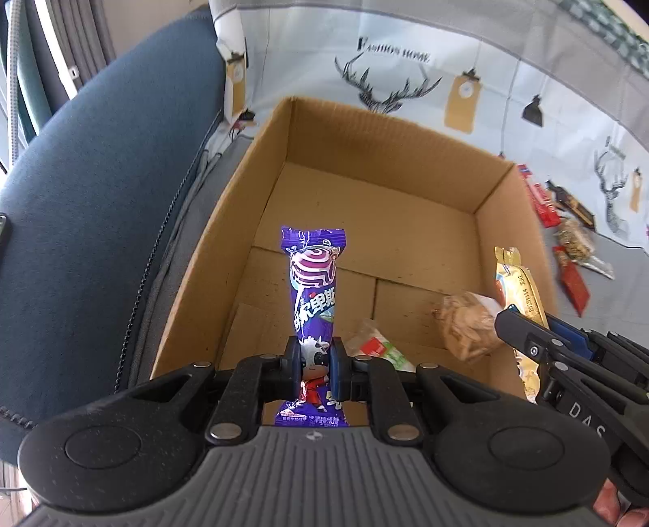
Checking: how far is the small red-and-green packet at [377, 344] from my camera right now in m? Leave out the unit.

0.241

Less than 0.31 meters from the camera: is that where the dark blue armrest at [101, 211] is? True or false?

true

What depth would a depth sensor at the camera report for the purple candy packet at [313, 283] in m? Leave out the unit.

0.146

What distance is the yellow bar at [517, 283] from the camera at in m? Leave out the unit.

0.147

